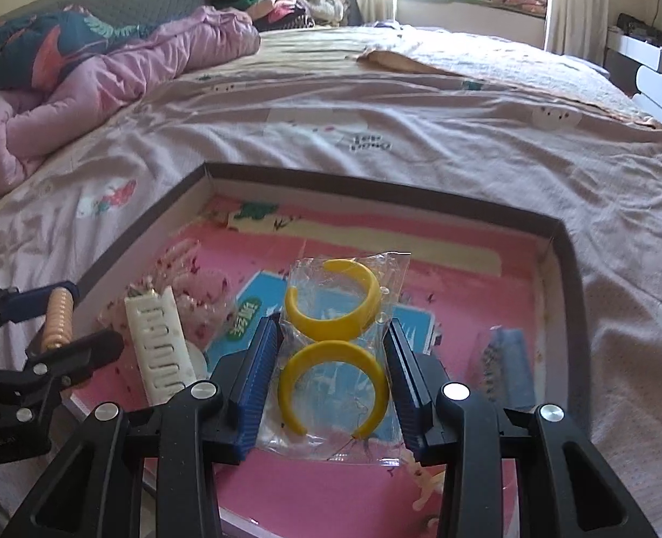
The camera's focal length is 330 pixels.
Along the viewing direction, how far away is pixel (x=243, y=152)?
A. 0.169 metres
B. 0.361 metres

B.

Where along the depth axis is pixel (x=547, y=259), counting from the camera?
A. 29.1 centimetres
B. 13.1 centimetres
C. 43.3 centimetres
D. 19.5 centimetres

D.

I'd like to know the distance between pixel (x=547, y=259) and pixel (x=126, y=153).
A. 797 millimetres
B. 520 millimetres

B.

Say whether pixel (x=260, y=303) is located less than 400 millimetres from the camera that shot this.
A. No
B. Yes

B.

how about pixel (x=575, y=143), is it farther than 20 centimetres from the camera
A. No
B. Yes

B.

